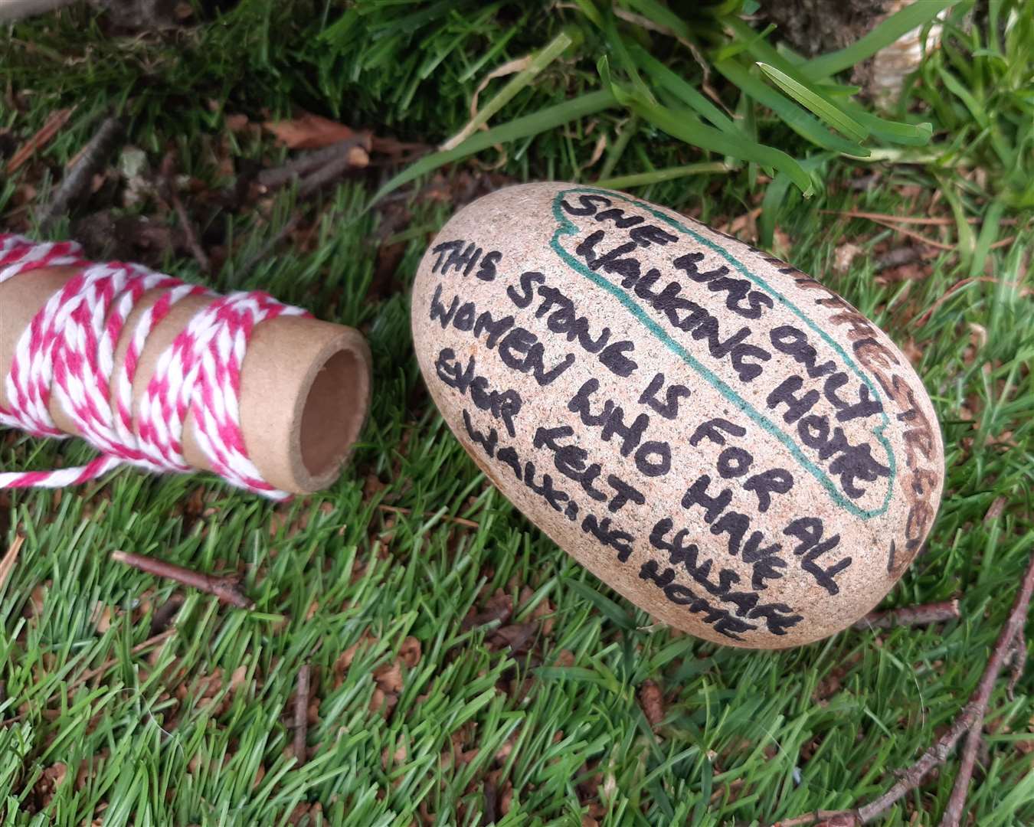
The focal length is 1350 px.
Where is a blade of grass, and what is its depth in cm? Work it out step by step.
Pixel: (504, 136)
Opposite edges: (371, 198), (611, 93)
Span in the image = √((611 − 371)² + (198 − 93)²) = 262 px
True span ≈ 4.9 cm
Distance from the camera = focal length × true span / span in the image = 1350 × 4.9 / 262 = 25.2 cm
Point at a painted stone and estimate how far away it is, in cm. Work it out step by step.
Pixel: (677, 410)
Opposite edges: (433, 241), (904, 567)
Span in the image = √((904 − 433)² + (567 − 241)²) = 573 px
True span ≈ 8.7 cm
Distance from the camera = focal length × true span / span in the image = 1350 × 8.7 / 573 = 20.5 cm
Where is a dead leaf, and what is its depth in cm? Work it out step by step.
Pixel: (309, 132)
Opposite edges: (263, 126), (368, 147)
Span in the image = √((368 − 263)² + (147 − 126)²) = 107 px
True span ≈ 2.2 cm
Distance from the camera = focal length × true span / span in the image = 1350 × 2.2 / 107 = 27.8 cm
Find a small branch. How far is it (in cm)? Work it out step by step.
Pixel: (188, 578)
Opposite edges: (112, 552), (253, 604)
Span in the image = √((253 − 112)² + (604 − 552)²) = 150 px
True span ≈ 2.6 cm
Distance from the camera = focal length × true span / span in the image = 1350 × 2.6 / 150 = 23.4 cm
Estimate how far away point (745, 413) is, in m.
0.198
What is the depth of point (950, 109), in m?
0.270
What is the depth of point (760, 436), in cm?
19.7
